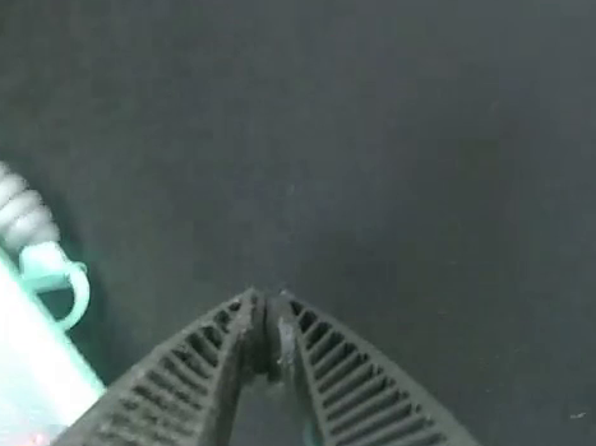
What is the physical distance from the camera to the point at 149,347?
179 millimetres

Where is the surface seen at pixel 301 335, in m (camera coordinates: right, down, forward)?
(0.001, 0.023, 0.116)

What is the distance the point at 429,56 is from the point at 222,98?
8.3 cm

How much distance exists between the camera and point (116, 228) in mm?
190

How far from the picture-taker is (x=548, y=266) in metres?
0.204

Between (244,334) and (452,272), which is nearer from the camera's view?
(244,334)

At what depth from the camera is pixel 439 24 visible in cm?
23.4

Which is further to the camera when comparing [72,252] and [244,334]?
[72,252]

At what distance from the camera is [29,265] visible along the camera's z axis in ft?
0.590

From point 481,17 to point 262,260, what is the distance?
13.7 centimetres

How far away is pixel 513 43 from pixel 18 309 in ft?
0.673

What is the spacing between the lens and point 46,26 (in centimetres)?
21.2

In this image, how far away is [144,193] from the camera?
0.642 feet

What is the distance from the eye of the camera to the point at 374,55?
0.225 meters

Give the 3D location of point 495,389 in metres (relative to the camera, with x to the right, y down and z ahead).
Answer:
(0.065, 0.054, 0.188)

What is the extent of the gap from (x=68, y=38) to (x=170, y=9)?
3.8 cm

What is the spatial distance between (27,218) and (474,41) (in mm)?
177

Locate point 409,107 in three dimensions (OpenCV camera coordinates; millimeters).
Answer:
(42, -44, 219)

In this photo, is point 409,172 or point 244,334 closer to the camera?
point 244,334

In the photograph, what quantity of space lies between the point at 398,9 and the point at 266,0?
0.174 feet

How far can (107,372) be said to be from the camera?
0.176 metres
